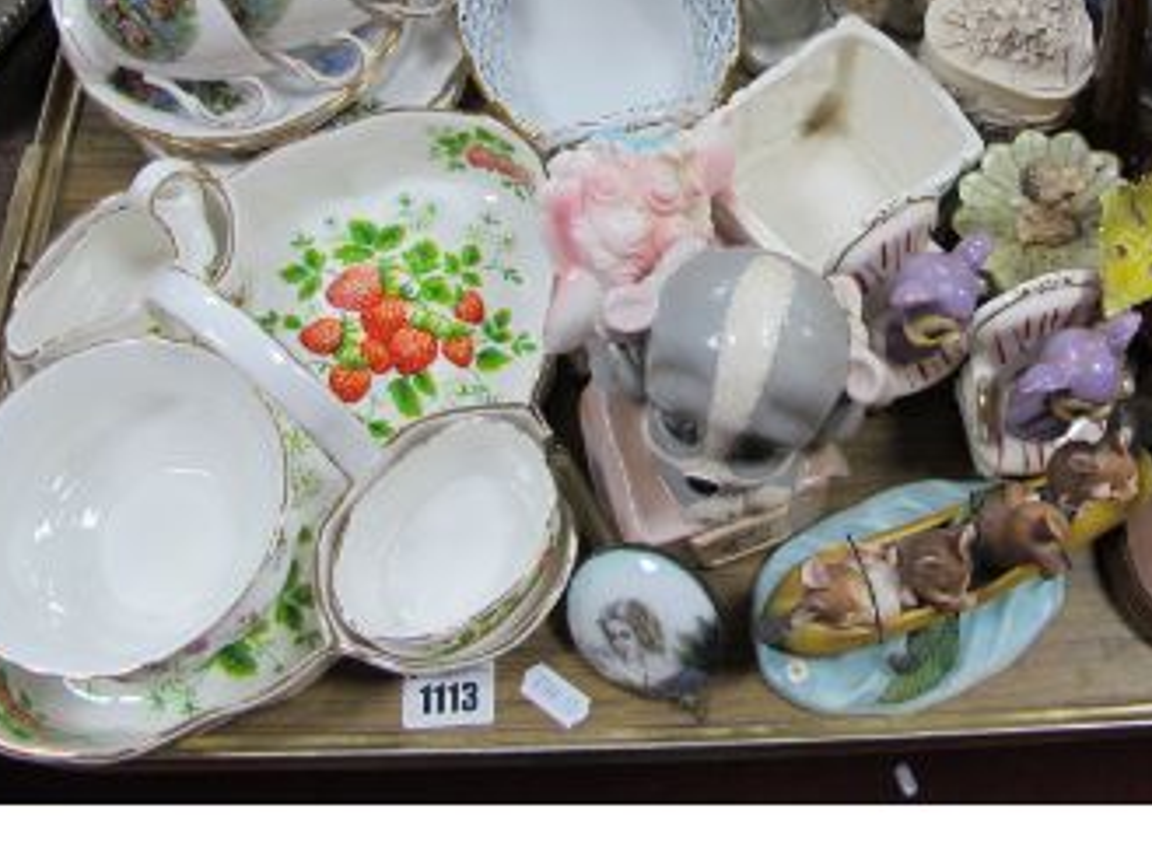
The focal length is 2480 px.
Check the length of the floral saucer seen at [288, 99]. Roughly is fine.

5 inches

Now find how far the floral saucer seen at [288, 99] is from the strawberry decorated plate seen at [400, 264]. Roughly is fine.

3 inches

